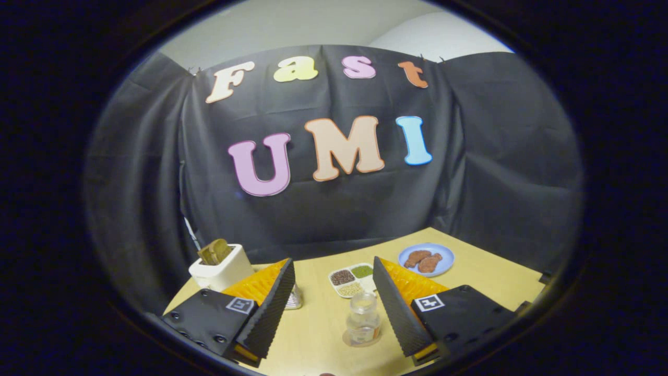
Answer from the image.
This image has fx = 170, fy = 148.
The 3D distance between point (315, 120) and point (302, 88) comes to 0.24 meters.
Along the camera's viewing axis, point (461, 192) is 0.89 meters out.
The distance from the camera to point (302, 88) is 0.67 meters.
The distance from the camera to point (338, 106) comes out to 0.71 meters.
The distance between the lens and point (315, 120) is 0.68 meters.
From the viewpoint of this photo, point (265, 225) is 0.70 meters away.
